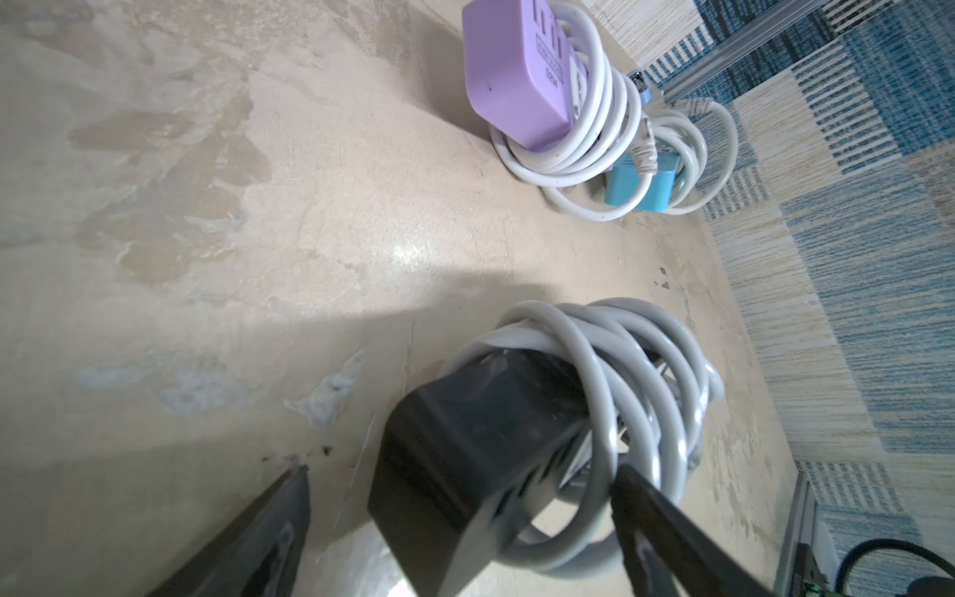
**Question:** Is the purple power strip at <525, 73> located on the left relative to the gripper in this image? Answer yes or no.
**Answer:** No.

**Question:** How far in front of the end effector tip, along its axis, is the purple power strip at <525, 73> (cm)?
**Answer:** Estimated 10 centimetres.

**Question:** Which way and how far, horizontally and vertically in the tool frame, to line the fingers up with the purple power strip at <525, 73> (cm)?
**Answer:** It's 3 centimetres right and 10 centimetres up in the gripper's frame.

